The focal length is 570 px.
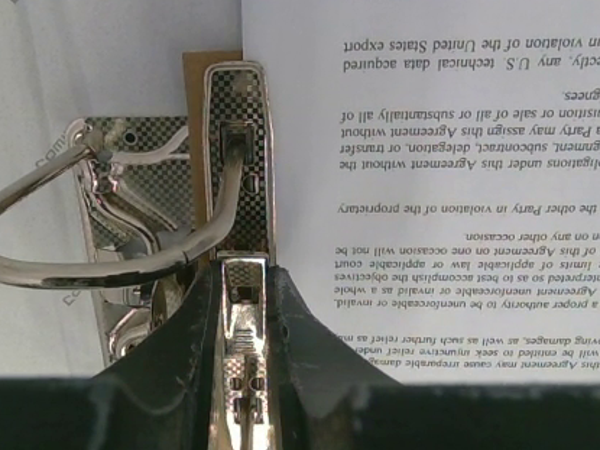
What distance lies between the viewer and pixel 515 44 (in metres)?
0.139

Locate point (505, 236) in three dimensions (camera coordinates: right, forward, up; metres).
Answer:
(0.056, 0.160, -0.003)

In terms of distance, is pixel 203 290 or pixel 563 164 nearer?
pixel 203 290

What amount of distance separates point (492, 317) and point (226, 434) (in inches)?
3.61

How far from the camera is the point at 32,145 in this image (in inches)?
5.77

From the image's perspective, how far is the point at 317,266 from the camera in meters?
0.162

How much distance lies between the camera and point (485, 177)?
0.500 ft

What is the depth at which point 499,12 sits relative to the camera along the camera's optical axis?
0.135 m

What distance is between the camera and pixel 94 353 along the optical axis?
176 millimetres

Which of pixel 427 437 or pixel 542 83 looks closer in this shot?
pixel 427 437

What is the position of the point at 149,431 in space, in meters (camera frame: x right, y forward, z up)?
(-0.012, 0.043, -0.016)

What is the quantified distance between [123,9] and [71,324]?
97mm

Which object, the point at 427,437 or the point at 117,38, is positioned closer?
the point at 427,437

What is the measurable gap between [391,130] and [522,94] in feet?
0.110

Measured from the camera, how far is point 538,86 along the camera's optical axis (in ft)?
0.468

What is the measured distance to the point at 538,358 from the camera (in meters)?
0.177

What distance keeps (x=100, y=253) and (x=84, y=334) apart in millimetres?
31
